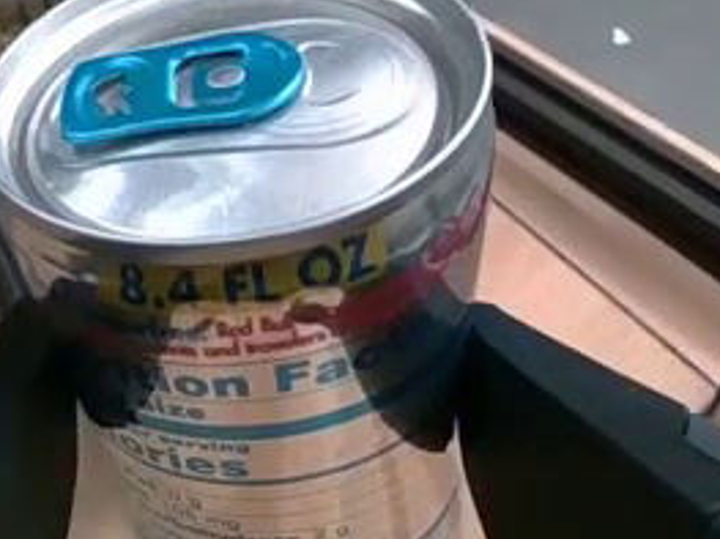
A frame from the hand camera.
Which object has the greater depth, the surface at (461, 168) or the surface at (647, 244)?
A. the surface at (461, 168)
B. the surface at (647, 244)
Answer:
B
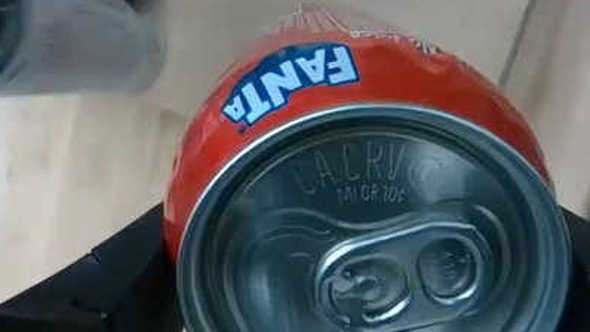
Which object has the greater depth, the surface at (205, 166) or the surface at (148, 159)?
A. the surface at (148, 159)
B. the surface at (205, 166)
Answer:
A
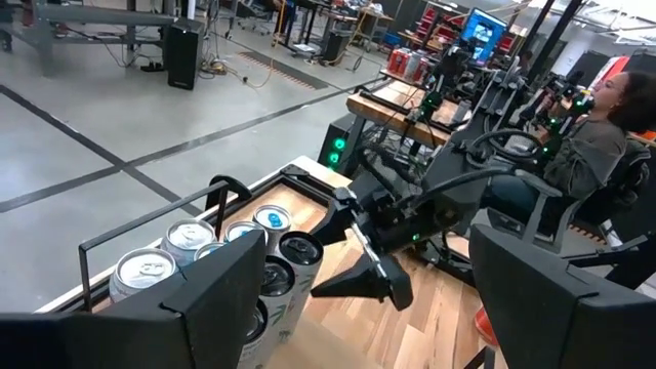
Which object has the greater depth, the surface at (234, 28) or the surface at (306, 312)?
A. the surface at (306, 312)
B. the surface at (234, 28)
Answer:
B
